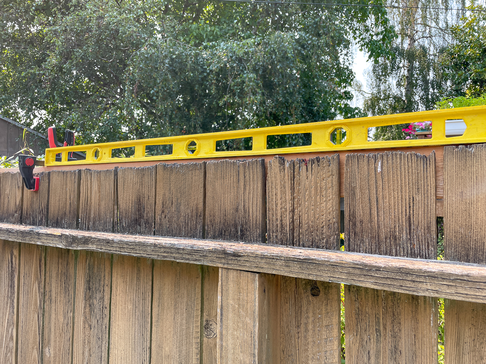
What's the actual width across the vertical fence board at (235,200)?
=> 12.9 cm
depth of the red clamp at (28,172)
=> 134.6 cm
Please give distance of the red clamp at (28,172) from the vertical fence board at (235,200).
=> 72.1 cm
